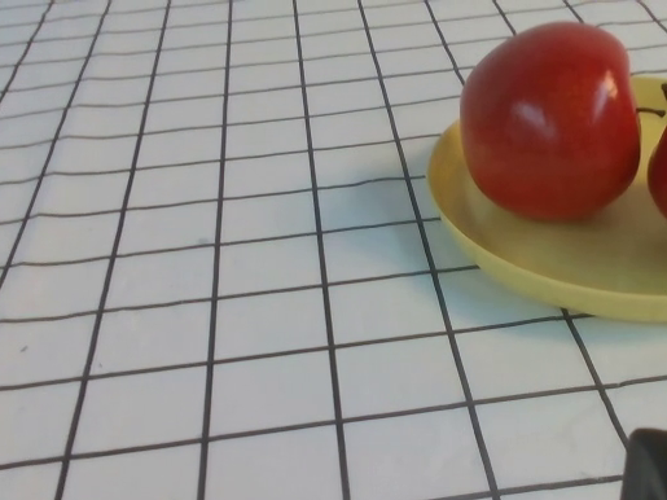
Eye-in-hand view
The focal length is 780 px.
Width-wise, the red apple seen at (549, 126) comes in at 2.8 inches.
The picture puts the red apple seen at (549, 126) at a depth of 12.2 inches.
